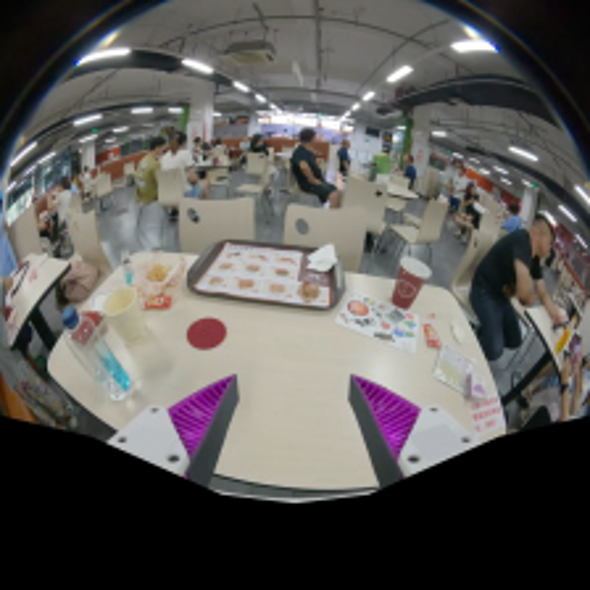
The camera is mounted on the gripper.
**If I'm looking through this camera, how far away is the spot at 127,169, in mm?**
4473 mm

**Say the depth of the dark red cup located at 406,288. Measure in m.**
0.543 m

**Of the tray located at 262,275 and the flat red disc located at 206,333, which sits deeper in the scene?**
the tray

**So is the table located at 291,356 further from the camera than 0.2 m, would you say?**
yes

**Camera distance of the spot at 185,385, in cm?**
36.2 cm

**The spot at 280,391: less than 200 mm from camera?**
no

